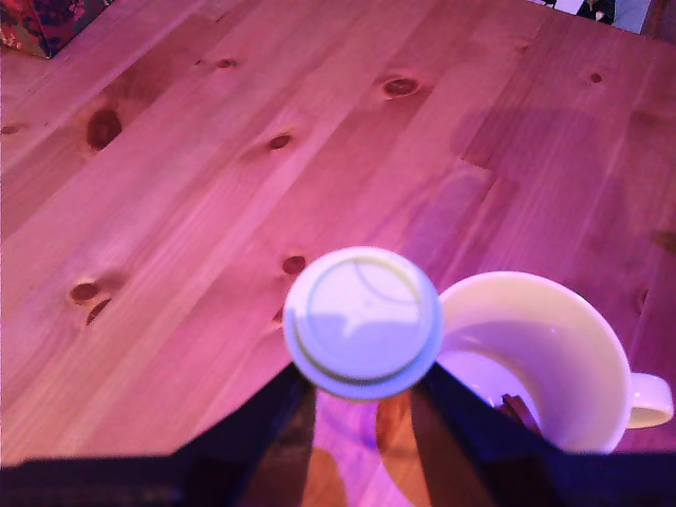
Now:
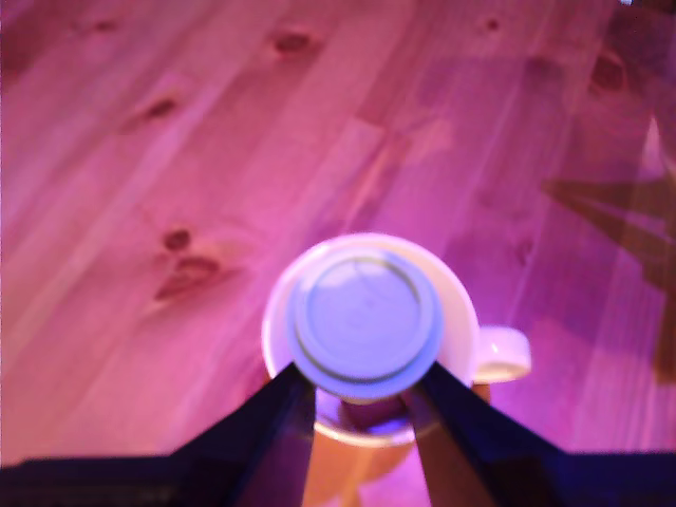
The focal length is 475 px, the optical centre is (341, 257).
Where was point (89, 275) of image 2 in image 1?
[213, 292]
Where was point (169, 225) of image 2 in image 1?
[287, 250]
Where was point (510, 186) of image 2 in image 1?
[621, 234]
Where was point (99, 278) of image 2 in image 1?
[222, 295]
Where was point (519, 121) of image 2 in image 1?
[626, 172]
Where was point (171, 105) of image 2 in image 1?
[288, 138]
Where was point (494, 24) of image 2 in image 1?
[597, 77]
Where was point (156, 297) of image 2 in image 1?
[275, 317]
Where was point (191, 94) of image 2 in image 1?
[307, 130]
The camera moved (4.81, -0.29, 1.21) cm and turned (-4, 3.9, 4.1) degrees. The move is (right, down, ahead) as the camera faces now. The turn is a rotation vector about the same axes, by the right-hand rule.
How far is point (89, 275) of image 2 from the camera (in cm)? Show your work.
Match in image 1: (213, 292)
Lens distortion: small
Corrected for the turn = (213, 292) rotated by (4, -3.9, -4.1) degrees = (180, 270)
Shift in x = 180 − 89 = 91 px
Pixels from centre = 180 − 341 = -161 px
Depth = (focal length × move right − pixels from centre × move ahead) / shift = (475 × 4.81 − (-161) × 1.21) / 91 = (2284.75 − (-194.81)) / 91 = 2479.56 / 91 = 27.2 cm
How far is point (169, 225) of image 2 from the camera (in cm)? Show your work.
Match in image 1: (287, 250)
Lens distortion: small
Corrected for the turn = (287, 250) rotated by (4, -3.9, -4.1) degrees = (252, 222)
Shift in x = 252 − 169 = 83 px
Pixels from centre = 252 − 341 = -89 px
Depth = (focal length × move right − pixels from centre × move ahead) / shift = (475 × 4.81 − (-89) × 1.21) / 83 = (2284.75 − (-107.69)) / 83 = 2392.44 / 83 = 28.8 cm
